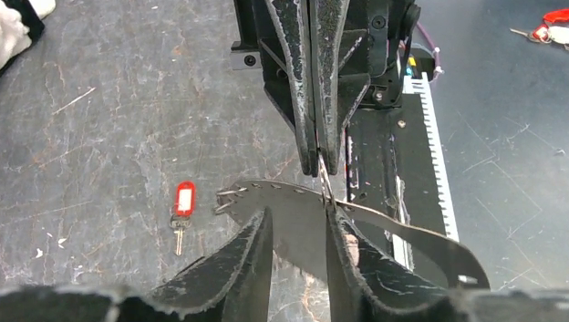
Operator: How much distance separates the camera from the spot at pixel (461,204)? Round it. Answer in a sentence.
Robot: The range from the camera to the spot at pixel (461,204) is 48 centimetres.
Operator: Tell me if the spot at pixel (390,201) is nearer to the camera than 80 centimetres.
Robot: Yes
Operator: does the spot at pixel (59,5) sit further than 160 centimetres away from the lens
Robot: No
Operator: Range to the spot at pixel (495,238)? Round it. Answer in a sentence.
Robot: Measured from the camera, the spot at pixel (495,238) is 46 centimetres away.
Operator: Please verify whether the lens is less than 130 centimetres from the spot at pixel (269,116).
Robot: Yes
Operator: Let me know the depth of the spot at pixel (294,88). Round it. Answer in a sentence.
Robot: The spot at pixel (294,88) lies at roughly 14 centimetres from the camera.
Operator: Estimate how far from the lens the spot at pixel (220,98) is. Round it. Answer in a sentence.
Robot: The spot at pixel (220,98) appears at a camera distance of 58 centimetres.
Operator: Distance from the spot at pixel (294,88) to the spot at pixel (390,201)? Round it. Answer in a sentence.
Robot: In the real scene, the spot at pixel (390,201) and the spot at pixel (294,88) are separated by 38 centimetres, point to point.
